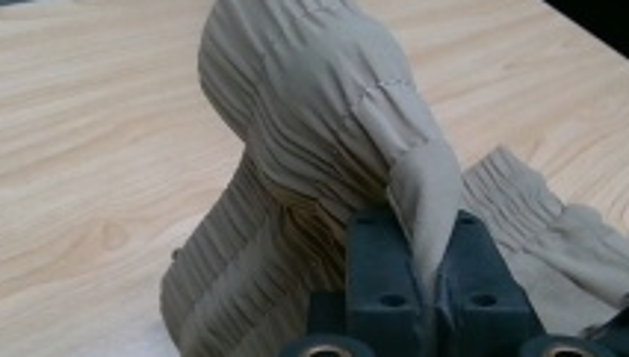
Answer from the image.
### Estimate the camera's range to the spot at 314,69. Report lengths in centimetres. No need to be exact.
approximately 12 centimetres

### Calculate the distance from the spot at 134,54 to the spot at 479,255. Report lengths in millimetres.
approximately 319 millimetres

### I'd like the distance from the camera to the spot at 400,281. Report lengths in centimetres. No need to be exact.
approximately 8 centimetres

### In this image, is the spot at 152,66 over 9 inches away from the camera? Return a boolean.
true

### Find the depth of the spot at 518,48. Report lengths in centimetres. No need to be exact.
approximately 48 centimetres

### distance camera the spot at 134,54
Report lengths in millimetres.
approximately 375 millimetres

